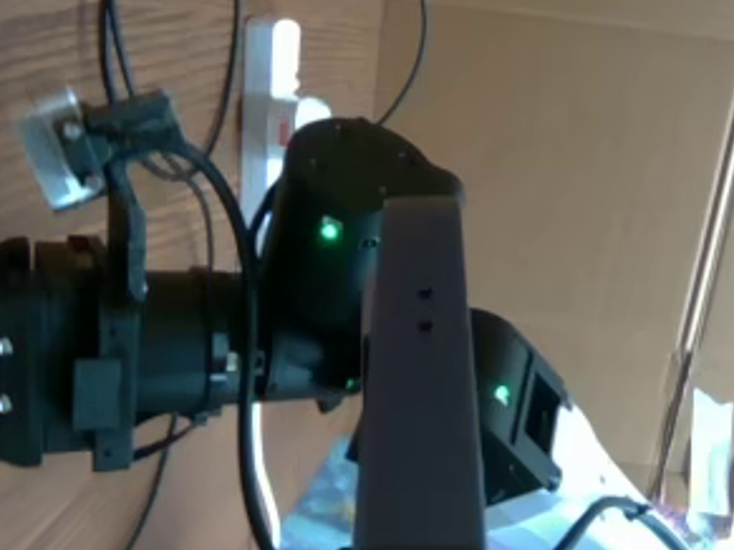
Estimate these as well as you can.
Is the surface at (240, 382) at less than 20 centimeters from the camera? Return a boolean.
false
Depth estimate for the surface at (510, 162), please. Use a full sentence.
The distance between the lens and the surface at (510, 162) is 101 centimeters.
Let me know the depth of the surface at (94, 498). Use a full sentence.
The z-distance from the camera to the surface at (94, 498) is 53 centimeters.
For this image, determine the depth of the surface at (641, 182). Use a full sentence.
From where the picture was taken, the surface at (641, 182) is about 98 centimeters away.
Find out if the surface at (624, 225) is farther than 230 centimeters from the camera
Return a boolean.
false
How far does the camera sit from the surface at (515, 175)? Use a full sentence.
The surface at (515, 175) lies at roughly 101 centimeters from the camera.
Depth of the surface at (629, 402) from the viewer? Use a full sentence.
The surface at (629, 402) has a depth from the camera of 105 centimeters.
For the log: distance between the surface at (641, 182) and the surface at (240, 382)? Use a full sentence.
Measured in 3D, the distance from the surface at (641, 182) to the surface at (240, 382) is 76 centimeters.
